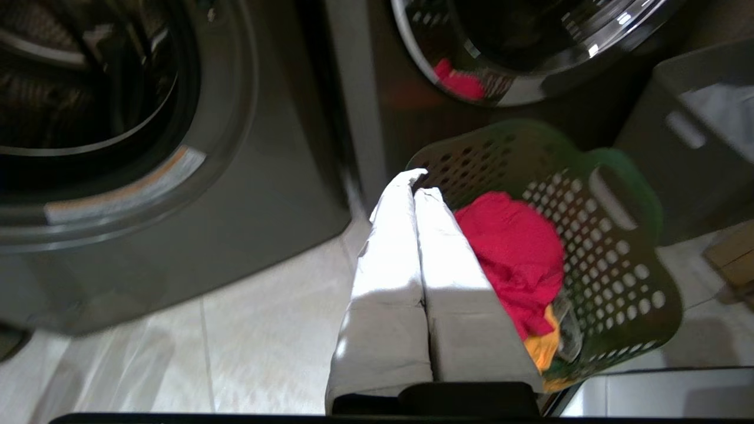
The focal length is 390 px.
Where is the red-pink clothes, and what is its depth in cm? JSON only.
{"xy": [512, 247], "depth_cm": 65.9}
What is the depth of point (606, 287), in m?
0.588
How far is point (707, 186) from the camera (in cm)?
65.0
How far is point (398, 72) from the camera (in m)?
0.540
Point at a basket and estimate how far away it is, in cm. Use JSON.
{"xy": [589, 236], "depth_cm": 59.8}
